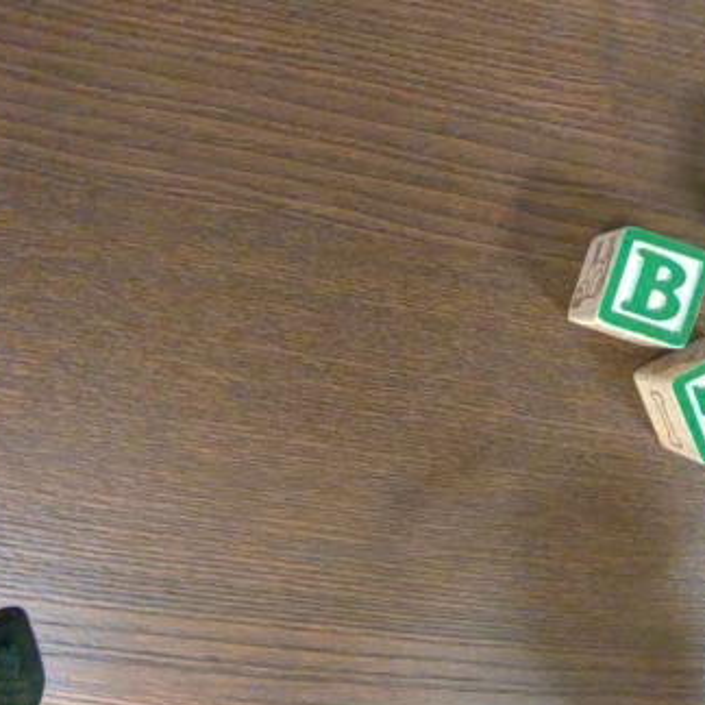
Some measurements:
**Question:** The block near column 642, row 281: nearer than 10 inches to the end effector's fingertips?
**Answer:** Yes.

